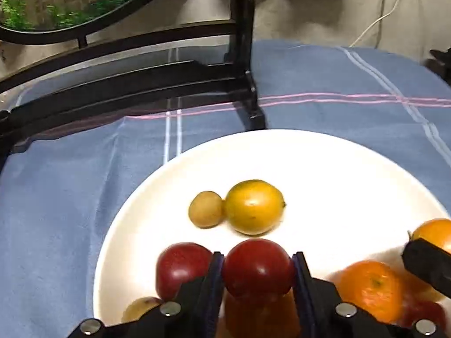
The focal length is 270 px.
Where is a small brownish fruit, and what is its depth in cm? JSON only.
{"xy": [205, 209], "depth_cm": 18.4}
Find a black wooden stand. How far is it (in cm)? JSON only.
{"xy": [117, 88], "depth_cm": 25.5}
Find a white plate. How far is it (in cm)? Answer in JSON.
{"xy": [344, 158], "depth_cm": 22.5}
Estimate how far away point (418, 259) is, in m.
0.112
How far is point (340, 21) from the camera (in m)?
0.839
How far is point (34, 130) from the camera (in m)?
0.237
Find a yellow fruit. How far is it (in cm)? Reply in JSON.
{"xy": [255, 204], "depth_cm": 17.3}
